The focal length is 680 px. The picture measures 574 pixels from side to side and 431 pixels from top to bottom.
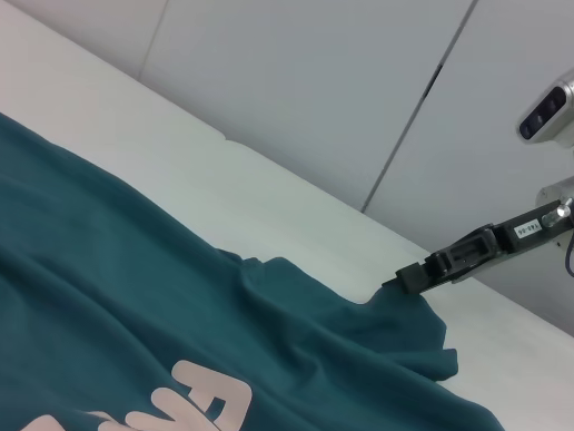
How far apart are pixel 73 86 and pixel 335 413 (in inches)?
21.54

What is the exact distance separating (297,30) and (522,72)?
27.8 cm

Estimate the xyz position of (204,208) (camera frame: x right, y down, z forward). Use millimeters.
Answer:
(-75, -6, 614)

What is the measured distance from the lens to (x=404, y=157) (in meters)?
0.846

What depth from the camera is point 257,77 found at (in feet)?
2.959

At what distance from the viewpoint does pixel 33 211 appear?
0.458 m

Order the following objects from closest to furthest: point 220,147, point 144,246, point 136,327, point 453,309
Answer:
point 136,327, point 144,246, point 453,309, point 220,147

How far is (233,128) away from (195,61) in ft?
0.347

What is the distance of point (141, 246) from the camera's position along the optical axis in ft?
1.582

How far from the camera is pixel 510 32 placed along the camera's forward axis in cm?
78.2

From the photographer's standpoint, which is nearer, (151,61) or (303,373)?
(303,373)

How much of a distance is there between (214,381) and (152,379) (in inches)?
1.55

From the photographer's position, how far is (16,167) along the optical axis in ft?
1.663

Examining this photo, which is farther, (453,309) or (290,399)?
(453,309)

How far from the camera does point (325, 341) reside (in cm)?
45.5

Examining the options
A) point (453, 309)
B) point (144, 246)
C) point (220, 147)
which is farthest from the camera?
point (220, 147)

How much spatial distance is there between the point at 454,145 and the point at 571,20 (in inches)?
7.09

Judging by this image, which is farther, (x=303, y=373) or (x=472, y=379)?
(x=472, y=379)

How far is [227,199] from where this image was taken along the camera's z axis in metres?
0.667

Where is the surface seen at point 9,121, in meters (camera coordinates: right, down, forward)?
(-0.233, -0.079, 0.569)

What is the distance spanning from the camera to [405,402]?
438 millimetres

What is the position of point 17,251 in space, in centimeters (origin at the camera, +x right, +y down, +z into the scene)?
(-15.2, 2.0, 38.1)

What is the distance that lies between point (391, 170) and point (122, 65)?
1.366 ft
